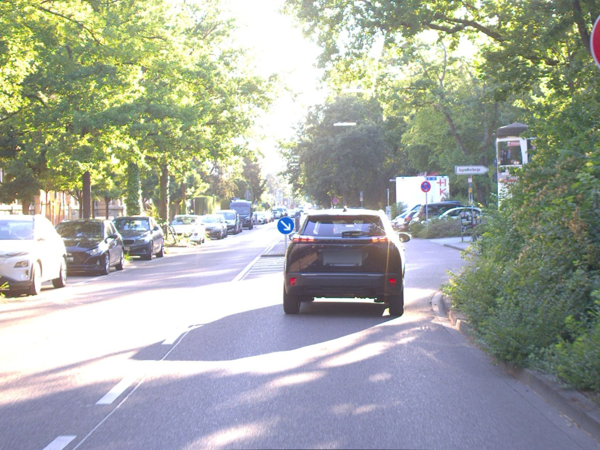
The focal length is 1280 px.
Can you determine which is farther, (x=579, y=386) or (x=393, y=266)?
(x=393, y=266)

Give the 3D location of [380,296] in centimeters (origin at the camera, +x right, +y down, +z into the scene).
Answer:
(116, 103, 1856)

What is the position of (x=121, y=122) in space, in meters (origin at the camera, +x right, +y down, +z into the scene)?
(-5.02, -2.88, 36.26)

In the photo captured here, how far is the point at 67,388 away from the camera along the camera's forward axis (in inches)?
437

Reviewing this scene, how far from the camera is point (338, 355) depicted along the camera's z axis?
13535mm

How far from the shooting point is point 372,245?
1781 centimetres

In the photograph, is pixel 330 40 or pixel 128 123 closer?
pixel 330 40

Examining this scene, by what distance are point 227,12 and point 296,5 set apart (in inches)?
986

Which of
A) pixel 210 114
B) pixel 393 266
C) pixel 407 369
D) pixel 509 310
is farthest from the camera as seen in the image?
pixel 210 114

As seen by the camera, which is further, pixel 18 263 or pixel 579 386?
pixel 18 263

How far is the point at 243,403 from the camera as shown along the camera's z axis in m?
10.2

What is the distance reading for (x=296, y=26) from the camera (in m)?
32.6

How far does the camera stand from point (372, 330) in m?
16.4

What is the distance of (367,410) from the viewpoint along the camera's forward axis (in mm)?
9975

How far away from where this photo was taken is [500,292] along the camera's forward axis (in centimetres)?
1476

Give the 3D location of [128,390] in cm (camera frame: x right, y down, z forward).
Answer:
(-145, 140, 1094)

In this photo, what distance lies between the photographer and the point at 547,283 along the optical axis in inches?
526

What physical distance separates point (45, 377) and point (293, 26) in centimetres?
2425

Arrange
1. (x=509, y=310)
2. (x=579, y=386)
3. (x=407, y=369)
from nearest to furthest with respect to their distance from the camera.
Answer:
(x=579, y=386)
(x=407, y=369)
(x=509, y=310)

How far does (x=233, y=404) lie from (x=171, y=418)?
0.77m

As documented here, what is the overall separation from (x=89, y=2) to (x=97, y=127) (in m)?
16.2

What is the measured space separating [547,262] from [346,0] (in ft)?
51.5

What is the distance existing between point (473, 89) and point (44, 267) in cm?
4202
